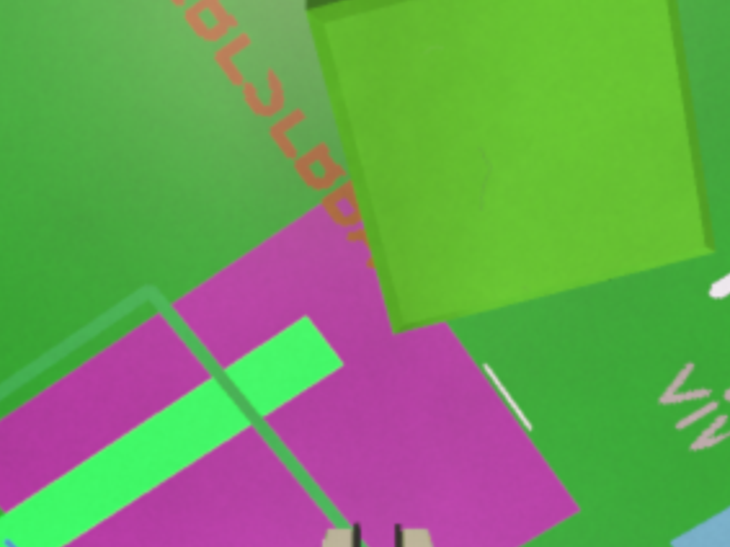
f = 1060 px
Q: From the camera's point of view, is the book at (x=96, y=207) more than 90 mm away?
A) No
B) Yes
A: B
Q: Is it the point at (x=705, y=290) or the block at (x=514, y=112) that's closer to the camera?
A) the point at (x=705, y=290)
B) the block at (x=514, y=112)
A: B
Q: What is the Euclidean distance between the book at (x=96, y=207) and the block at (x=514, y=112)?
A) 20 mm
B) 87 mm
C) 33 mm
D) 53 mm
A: D
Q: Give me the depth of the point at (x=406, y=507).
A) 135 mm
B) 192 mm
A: A
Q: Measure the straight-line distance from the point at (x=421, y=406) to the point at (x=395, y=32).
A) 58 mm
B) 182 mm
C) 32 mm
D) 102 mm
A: A
